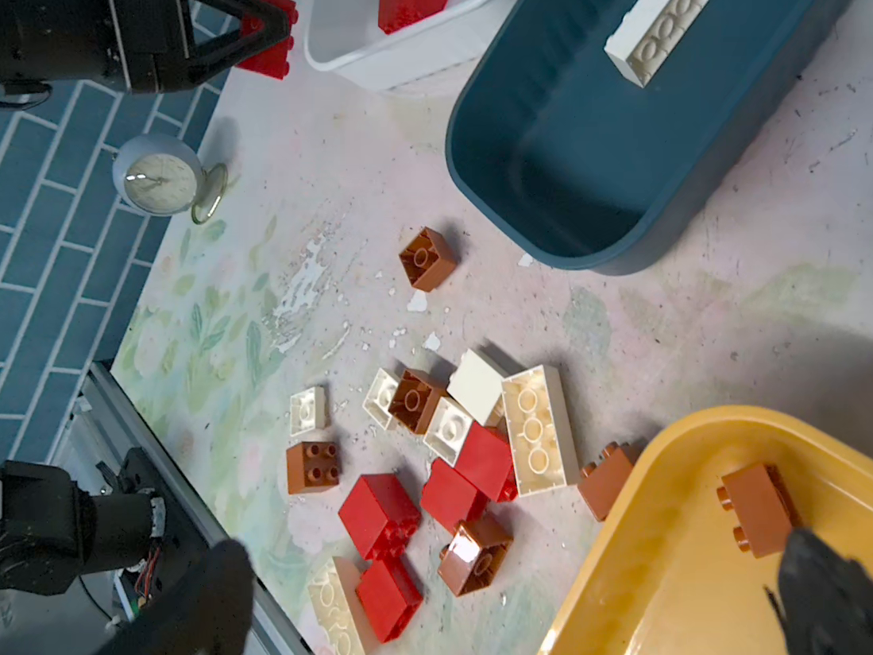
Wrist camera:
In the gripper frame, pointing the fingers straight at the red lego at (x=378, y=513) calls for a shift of 3 inches to the left and 8 inches down.
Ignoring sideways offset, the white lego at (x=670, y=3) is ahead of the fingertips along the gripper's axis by 11 inches.
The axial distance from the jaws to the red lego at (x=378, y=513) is 7 inches.
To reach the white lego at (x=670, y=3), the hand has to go right.
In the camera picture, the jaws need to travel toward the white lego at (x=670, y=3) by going up.
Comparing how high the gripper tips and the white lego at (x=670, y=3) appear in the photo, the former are lower.
